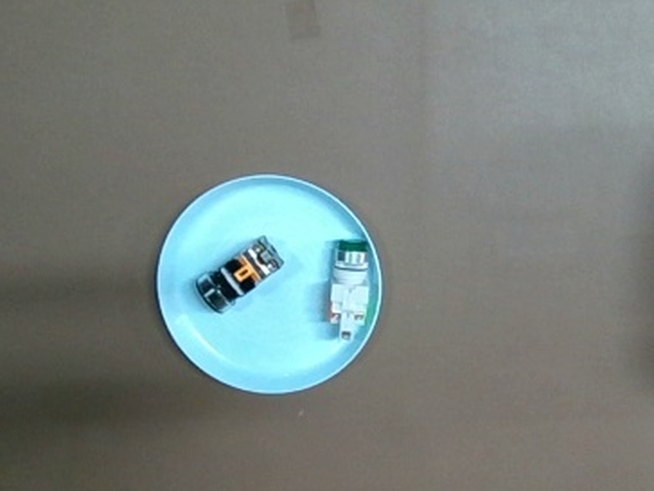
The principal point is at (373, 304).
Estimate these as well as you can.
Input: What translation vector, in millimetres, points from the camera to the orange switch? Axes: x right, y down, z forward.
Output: -108, -24, 559
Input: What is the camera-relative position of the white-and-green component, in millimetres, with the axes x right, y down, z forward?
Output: -20, -16, 566
